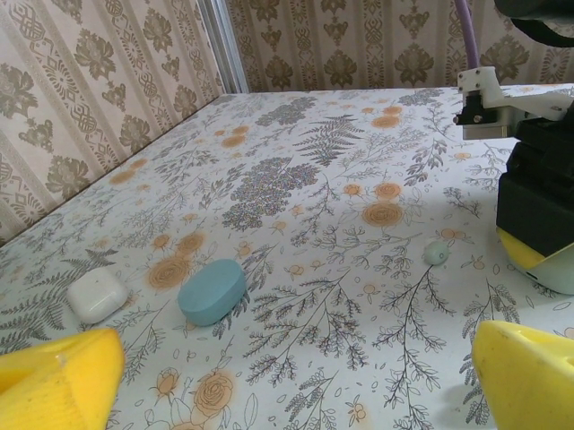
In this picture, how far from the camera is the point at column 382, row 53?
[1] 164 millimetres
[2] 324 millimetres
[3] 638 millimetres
[3]
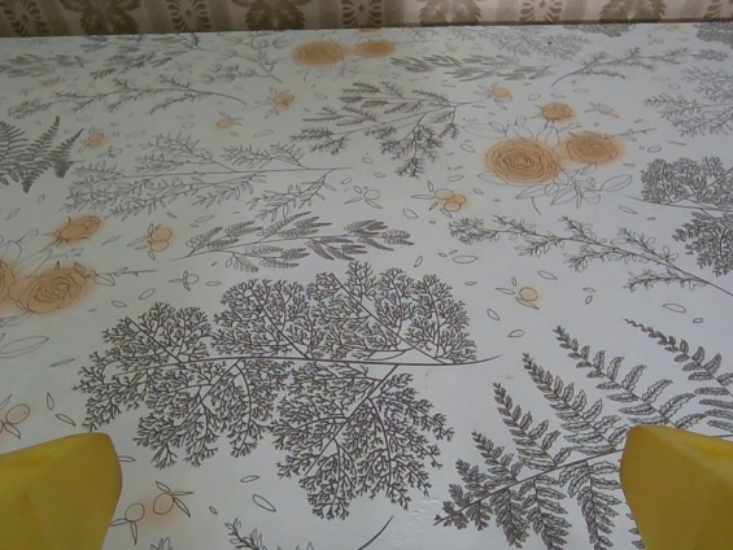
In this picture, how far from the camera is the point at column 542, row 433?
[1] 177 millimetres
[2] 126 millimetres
[1]
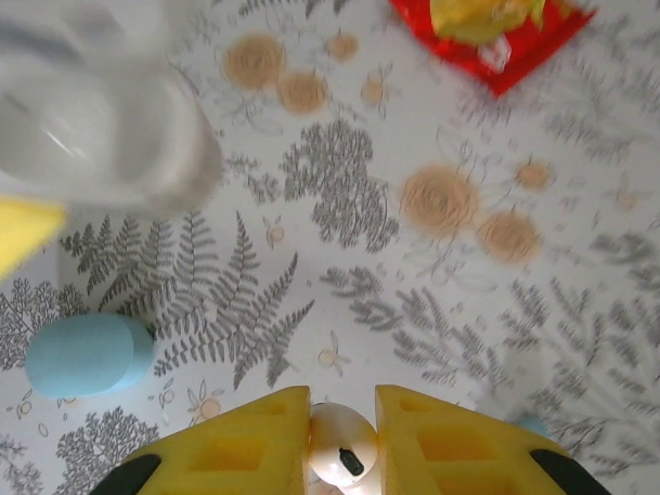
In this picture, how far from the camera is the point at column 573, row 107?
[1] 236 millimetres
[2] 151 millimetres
[1]
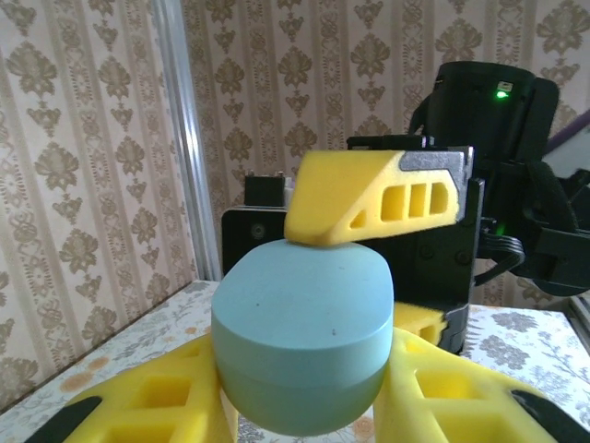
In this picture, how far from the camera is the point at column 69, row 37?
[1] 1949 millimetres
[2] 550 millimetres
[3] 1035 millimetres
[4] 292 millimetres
[2]
